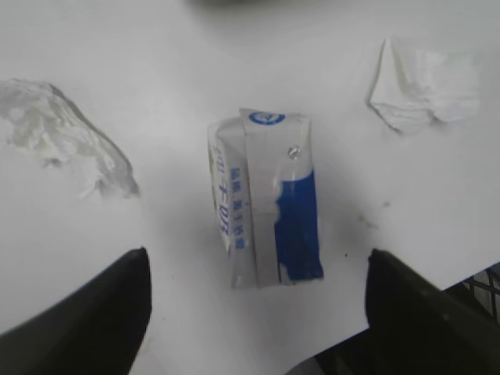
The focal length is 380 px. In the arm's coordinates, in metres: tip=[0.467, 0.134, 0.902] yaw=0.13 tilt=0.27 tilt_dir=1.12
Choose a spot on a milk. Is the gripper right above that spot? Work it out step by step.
Milk: pixel (266, 206)
Going straight down, the gripper lands at: (245, 247)
Gap right in the picture ~ 0.007 m
Gap up in the picture ~ 0.016 m
Picture right, in the arm's axes = (cos(yaw), sin(yaw)) = (cos(0.13), sin(0.13)) = (0.992, 0.130)
Picture up, in the arm's axes = (-sin(yaw), cos(yaw)) = (-0.130, 0.992)
Move = gap right * picture right + gap up * picture up = 0.007 * (0.992, 0.130) + 0.016 * (-0.130, 0.992) = (0.005, 0.017) m
Target = tip + move = (0.467, 0.134) + (0.005, 0.017) = (0.472, 0.151) m
Length of the move = sqrt(0.005**2 + 0.017**2) = 0.018 m
Lined up (within 0.02 m)? 0.018 < 0.02, so yes
